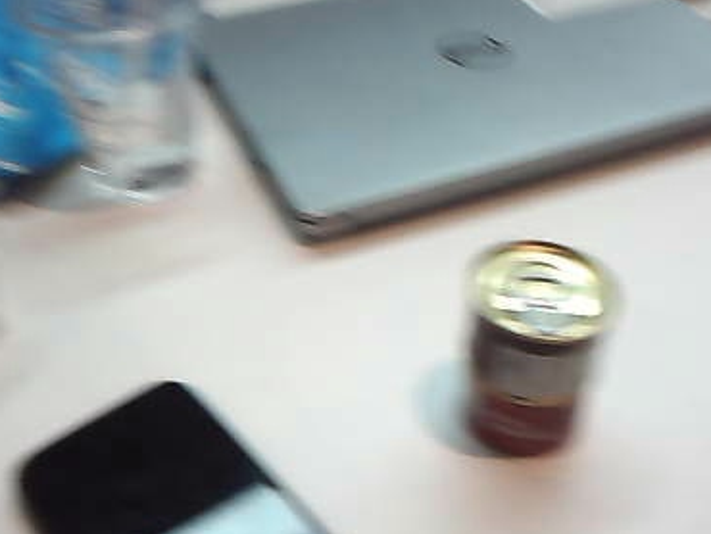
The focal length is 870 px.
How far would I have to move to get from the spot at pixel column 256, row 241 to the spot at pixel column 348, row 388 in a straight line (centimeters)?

approx 11.2 cm

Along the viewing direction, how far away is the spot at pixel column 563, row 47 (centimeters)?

The camera is 56.5 cm from the spot at pixel column 563, row 47.

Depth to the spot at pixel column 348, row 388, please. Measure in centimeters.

Depth: 38.7 cm.

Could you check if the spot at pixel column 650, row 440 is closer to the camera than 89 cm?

Yep.

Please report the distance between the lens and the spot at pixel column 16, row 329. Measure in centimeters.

It's roughly 41.3 cm from the lens.

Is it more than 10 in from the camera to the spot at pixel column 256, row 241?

Yep.

